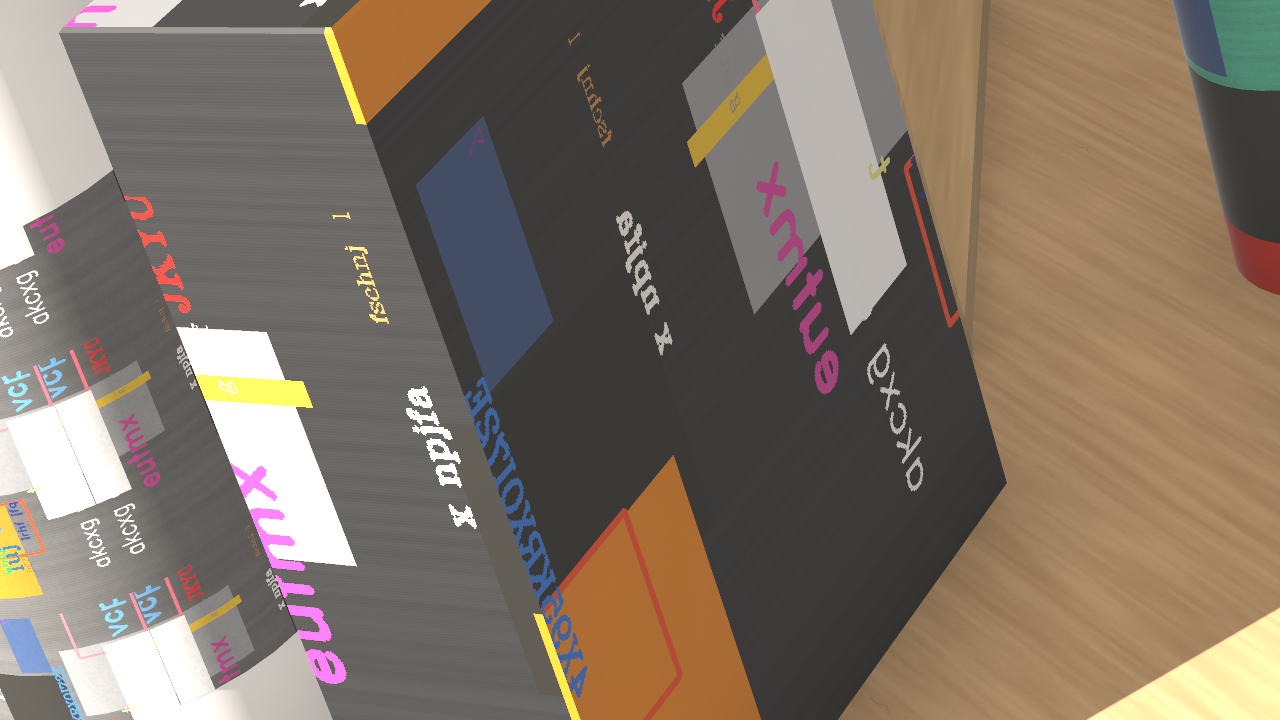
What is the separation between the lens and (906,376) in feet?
2.774

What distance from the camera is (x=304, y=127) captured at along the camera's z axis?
0.692 meters

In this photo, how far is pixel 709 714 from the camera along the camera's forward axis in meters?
0.786

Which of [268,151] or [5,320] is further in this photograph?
[5,320]

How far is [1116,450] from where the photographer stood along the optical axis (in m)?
0.886

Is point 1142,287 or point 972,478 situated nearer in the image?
point 972,478

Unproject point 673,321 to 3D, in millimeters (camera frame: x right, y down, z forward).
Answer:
(6, -7, 768)

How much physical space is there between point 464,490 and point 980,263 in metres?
0.276

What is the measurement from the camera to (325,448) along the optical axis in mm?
739

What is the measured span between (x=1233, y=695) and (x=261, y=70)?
24.6 centimetres

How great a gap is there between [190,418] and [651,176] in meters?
0.117

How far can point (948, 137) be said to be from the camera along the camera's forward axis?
3.333 ft

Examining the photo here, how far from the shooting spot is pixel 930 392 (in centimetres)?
85.5

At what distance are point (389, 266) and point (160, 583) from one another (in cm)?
14.2

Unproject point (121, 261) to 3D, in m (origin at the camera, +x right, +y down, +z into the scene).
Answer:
(-0.103, -0.020, 0.790)

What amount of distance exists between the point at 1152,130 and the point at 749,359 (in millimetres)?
246

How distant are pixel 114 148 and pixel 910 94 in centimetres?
36.4

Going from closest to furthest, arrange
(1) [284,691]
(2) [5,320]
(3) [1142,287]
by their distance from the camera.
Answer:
(2) [5,320]
(1) [284,691]
(3) [1142,287]

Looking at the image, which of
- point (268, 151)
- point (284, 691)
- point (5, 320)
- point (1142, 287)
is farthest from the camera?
point (1142, 287)

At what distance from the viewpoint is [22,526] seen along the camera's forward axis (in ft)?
2.643

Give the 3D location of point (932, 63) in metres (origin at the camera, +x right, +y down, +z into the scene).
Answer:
(0.078, -0.079, 1.053)

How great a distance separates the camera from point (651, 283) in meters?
0.761
